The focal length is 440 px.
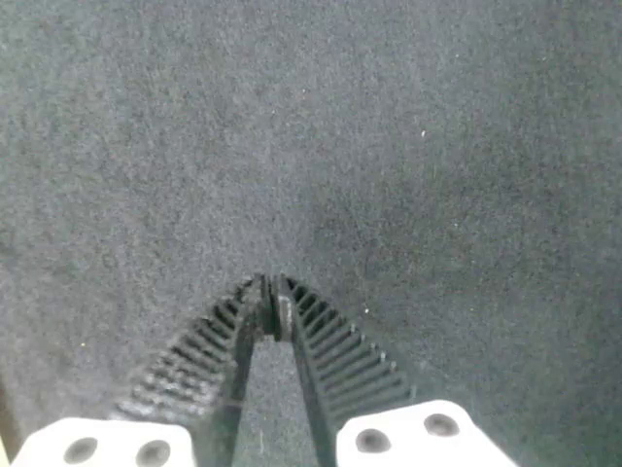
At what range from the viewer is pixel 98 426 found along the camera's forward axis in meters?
0.075

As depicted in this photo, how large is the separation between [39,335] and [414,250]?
13.1cm

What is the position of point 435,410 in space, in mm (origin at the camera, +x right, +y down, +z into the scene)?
(23, 33, 79)

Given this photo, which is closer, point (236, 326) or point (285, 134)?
point (236, 326)

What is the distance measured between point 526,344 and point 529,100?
0.080 metres

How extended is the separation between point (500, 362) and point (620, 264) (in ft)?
0.167

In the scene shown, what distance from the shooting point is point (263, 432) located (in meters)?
0.151

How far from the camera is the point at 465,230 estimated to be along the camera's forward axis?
14.7 centimetres

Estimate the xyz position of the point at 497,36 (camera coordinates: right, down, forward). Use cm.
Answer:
(6.2, -6.2, 14.4)

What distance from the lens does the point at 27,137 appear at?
0.492ft

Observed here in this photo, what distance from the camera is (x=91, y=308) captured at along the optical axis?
15.1 cm

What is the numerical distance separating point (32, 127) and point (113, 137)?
28 mm

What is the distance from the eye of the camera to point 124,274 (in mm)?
151

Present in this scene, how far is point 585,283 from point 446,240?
0.156ft

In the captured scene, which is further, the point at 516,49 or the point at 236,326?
the point at 516,49

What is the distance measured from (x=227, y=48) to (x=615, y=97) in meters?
0.128

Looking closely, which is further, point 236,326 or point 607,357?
point 607,357

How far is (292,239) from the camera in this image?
14.9cm

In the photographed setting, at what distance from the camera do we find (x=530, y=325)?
147 mm

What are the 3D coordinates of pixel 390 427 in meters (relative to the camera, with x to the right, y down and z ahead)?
(0.015, 0.034, 0.076)

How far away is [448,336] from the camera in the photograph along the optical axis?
14.8 cm
